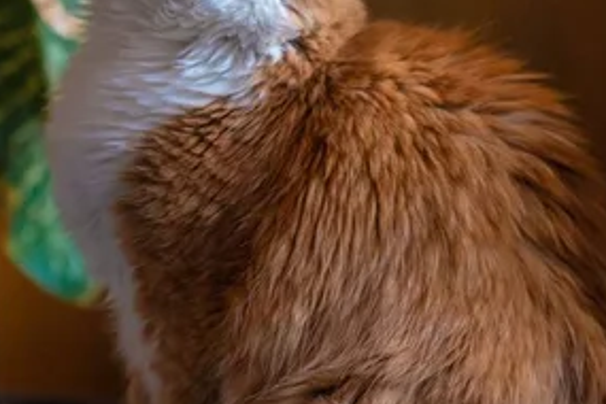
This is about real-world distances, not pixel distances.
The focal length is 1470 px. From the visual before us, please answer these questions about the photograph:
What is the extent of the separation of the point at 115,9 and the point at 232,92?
0.12 metres

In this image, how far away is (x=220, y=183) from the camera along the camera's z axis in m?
1.05

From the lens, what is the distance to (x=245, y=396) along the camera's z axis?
1039 millimetres

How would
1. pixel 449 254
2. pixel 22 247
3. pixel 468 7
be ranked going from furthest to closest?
pixel 468 7 > pixel 22 247 > pixel 449 254

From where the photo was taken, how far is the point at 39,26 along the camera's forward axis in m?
1.40

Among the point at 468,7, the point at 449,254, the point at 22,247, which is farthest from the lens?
the point at 468,7

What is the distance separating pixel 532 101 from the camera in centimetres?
110

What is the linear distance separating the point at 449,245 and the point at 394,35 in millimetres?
192

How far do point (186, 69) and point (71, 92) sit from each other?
0.11m

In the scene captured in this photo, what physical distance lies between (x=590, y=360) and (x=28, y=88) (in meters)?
0.70

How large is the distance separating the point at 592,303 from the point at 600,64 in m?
0.80

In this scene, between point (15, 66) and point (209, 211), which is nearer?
point (209, 211)

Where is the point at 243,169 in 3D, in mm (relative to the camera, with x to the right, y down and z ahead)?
(-42, -23, 1054)

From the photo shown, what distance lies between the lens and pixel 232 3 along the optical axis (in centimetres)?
104

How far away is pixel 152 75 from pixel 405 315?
0.83ft

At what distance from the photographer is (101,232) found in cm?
111

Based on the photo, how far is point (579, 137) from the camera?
1.13 meters

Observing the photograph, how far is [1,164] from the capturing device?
148 centimetres

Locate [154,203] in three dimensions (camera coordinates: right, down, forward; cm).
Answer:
(-11, 0, 106)

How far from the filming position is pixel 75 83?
1.12 metres

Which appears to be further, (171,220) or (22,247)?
(22,247)

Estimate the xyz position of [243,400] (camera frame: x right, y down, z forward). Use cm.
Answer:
(-4, 14, 104)

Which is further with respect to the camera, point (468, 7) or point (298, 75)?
point (468, 7)
